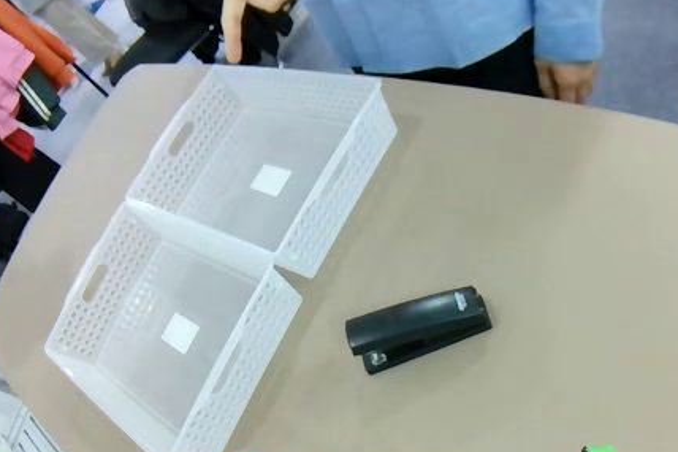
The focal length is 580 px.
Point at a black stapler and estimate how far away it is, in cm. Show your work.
Position in the image: (388, 337)
Opposite edges: (352, 350), (483, 302)
Apparent size = sqrt((483 - 352)^2 + (350 - 302)^2) = 140 px
Physical size: about 11.4 cm
Distance = focal length * physical size / apparent size = 580 * 11.4 / 140 = 47.2 cm
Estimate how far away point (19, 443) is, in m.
0.882
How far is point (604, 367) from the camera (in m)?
0.438
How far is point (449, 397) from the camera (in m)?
0.477
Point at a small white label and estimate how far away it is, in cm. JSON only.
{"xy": [273, 178], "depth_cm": 65.8}
